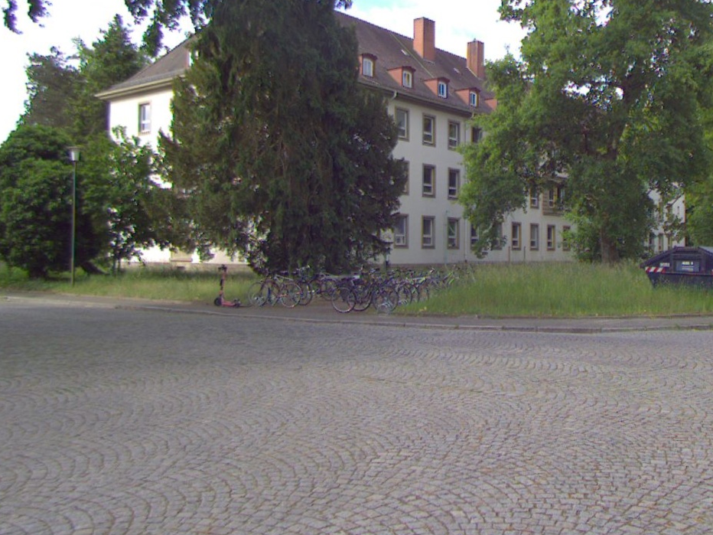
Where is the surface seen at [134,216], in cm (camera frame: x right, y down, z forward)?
(-1015, -228, 3659)

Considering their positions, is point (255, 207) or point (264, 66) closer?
point (264, 66)

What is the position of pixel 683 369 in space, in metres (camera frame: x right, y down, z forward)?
(3.93, 1.18, 8.67)

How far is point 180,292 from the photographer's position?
25462 millimetres

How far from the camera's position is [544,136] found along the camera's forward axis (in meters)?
37.9

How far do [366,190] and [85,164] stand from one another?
12.1m

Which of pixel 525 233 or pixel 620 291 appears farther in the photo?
pixel 525 233

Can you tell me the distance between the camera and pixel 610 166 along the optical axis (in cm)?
3569

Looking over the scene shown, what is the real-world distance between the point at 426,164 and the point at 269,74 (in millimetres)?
26916

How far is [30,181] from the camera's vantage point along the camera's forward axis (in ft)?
108

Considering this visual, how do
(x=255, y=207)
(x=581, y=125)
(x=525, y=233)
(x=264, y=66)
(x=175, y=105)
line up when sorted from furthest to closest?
(x=525, y=233) → (x=581, y=125) → (x=175, y=105) → (x=255, y=207) → (x=264, y=66)

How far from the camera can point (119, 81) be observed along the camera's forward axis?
52.2m

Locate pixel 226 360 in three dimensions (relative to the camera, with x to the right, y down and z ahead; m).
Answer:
(-1.64, 1.15, 10.07)

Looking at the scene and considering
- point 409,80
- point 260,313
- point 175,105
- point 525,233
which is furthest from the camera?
point 525,233

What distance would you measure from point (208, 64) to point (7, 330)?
19968 mm

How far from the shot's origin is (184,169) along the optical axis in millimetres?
30459

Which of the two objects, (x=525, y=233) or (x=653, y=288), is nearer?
(x=653, y=288)

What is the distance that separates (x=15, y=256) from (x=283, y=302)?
1756 centimetres

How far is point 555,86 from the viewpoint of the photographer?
3591cm

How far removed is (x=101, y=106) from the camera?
57.3m

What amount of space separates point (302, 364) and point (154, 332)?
4.94 meters

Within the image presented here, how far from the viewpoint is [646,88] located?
3397 centimetres

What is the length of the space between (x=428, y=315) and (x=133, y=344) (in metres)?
7.24
